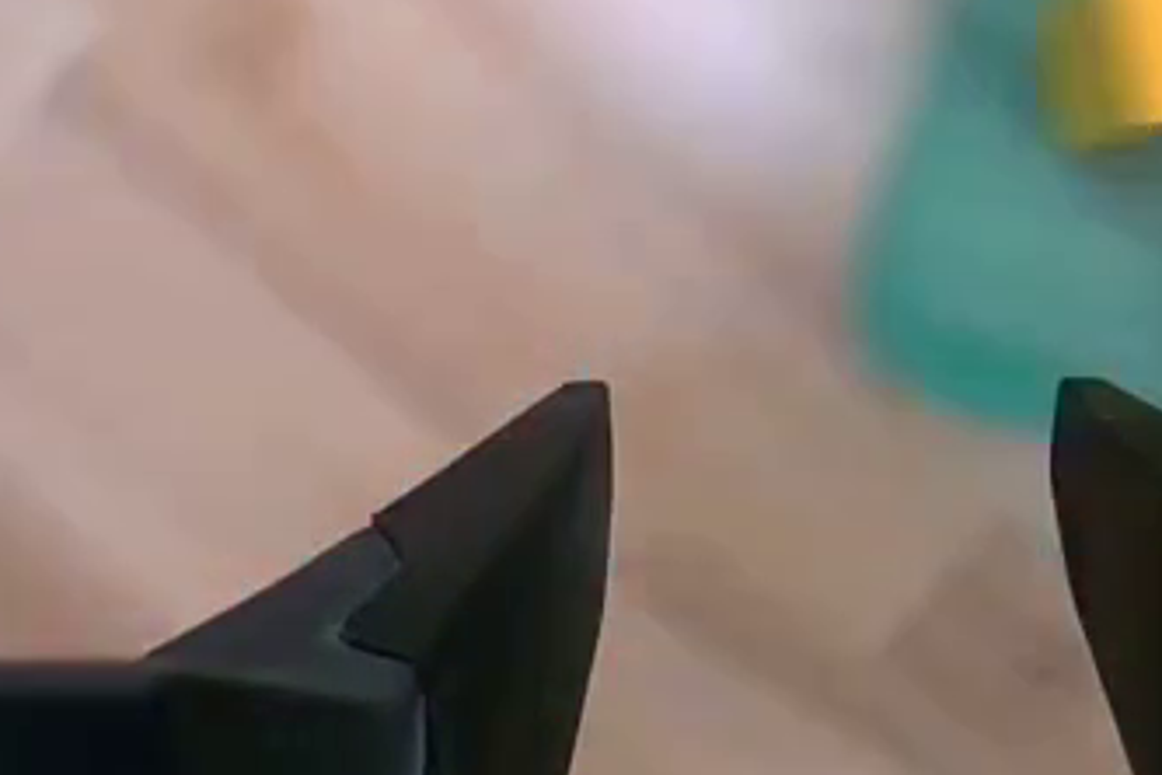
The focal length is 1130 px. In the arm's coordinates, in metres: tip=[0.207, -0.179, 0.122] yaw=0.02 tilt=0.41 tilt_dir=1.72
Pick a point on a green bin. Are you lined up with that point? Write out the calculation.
Green bin: at (1118, 305)
Going straight down, the gripper lands at: (803, 364)
Gap right in the image ≈ 0.064 m
Gap up in the image ≈ 0.012 m
Image right, in the arm's axes = (cos(yaw), sin(yaw)) = (cos(0.02), sin(0.02)) = (1.000, 0.020)
Image up, in the arm's axes = (-sin(yaw), cos(yaw)) = (-0.020, 1.000)
Move = gap right × image right + gap up × image up = 0.064 × (1.000, 0.020) + 0.012 × (-0.020, 1.000) = (0.064, 0.013) m
Goal = tip + move = (0.207, -0.179) + (0.064, 0.013) = (0.271, -0.166) m
Distance to move = √(0.064² + 0.013²) = 0.065 m
Lined up (within 0.02 m)? 0.065 ≥ 0.02, so no
